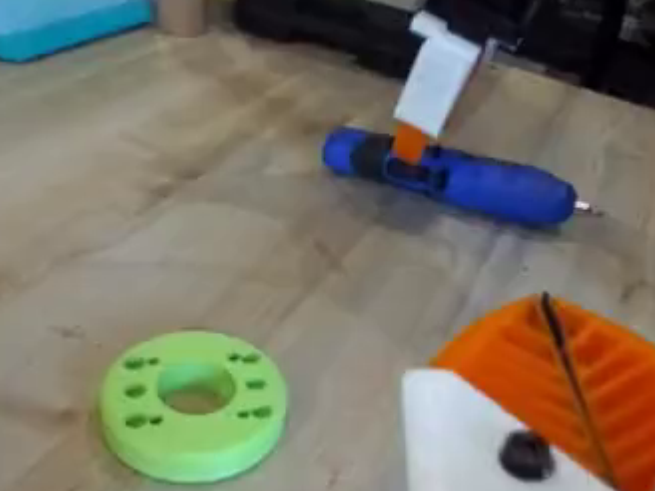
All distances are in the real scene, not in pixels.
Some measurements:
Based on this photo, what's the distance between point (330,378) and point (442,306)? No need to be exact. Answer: 10 centimeters
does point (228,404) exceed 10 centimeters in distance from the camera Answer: yes
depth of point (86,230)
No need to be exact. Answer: 48 centimeters
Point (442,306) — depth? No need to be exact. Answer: 46 centimeters
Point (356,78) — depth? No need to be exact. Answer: 77 centimeters
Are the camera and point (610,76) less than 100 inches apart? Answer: yes
